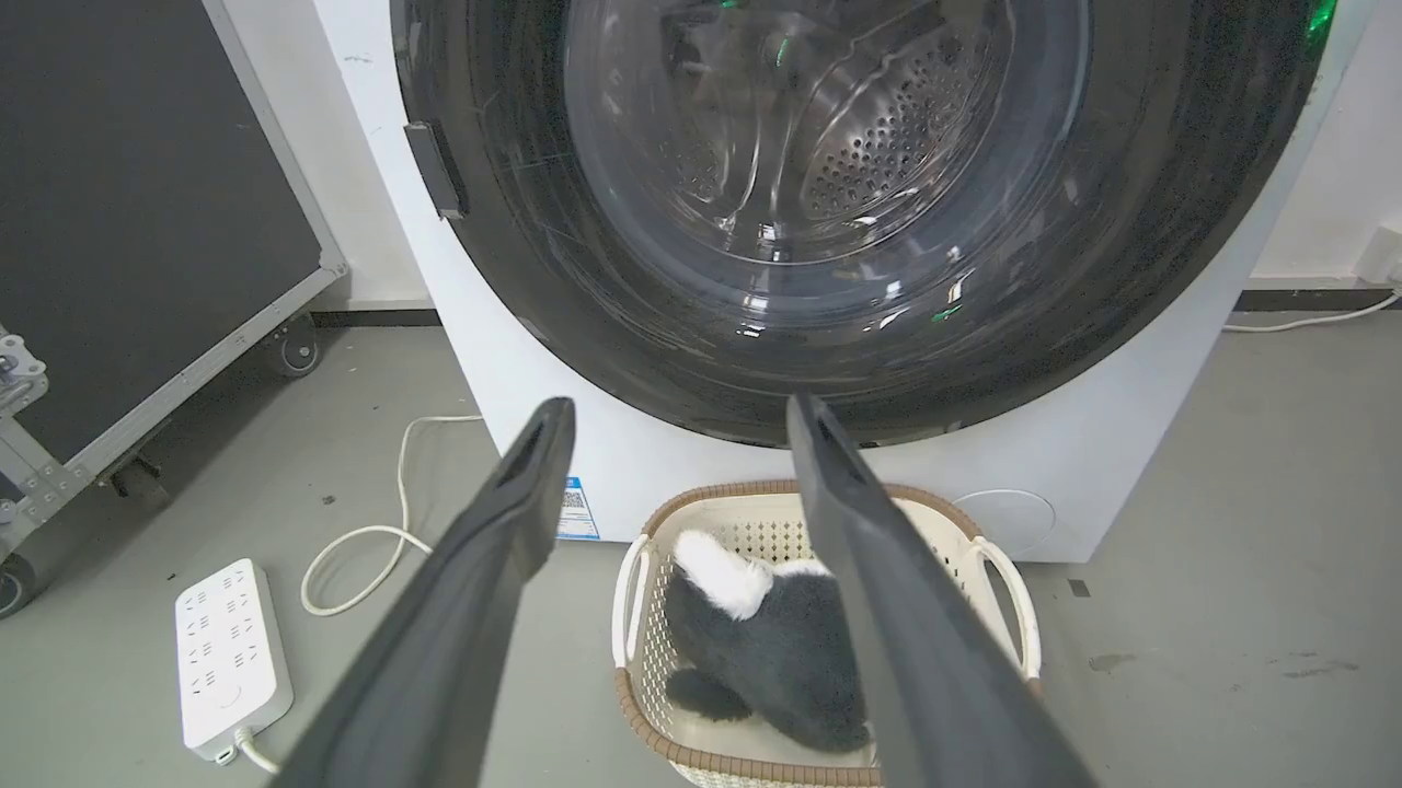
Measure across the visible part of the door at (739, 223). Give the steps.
Actual size ≈ 47.3 cm
Edge pixels: (451, 223), (1237, 223)
Apparent size = 1237 - 451 = 786 px
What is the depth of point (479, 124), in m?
0.330
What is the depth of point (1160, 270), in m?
0.300
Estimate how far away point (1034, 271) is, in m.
0.324
